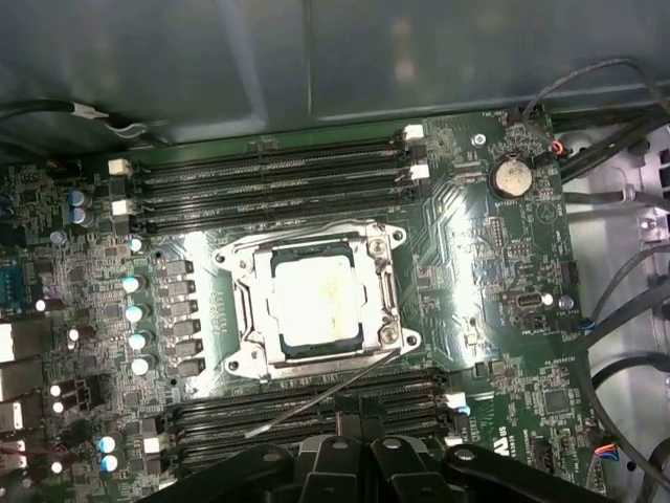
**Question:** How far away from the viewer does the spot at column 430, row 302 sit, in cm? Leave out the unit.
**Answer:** 22.5

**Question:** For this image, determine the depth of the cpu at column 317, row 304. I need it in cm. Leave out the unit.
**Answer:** 21.4

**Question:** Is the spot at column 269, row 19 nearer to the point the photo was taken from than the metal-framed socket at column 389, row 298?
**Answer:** Yes.

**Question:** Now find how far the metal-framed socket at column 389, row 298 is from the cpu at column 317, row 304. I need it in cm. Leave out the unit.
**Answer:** 3.8

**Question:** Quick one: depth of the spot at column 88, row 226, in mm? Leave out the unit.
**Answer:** 218

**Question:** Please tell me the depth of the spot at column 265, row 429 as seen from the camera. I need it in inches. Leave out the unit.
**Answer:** 8.4

